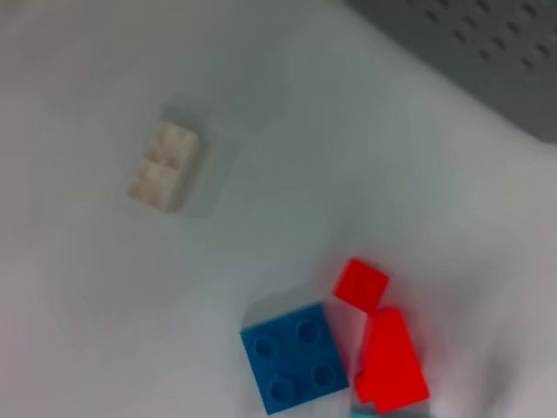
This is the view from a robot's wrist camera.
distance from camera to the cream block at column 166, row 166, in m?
The camera is 0.192 m from the cream block at column 166, row 166.

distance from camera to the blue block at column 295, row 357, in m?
The camera is 0.185 m from the blue block at column 295, row 357.

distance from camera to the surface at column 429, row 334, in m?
The camera is 0.196 m from the surface at column 429, row 334.

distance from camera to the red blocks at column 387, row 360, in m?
The camera is 0.182 m from the red blocks at column 387, row 360.

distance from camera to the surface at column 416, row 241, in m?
The camera is 0.199 m from the surface at column 416, row 241.

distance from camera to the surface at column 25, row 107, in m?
The camera is 0.201 m from the surface at column 25, row 107.

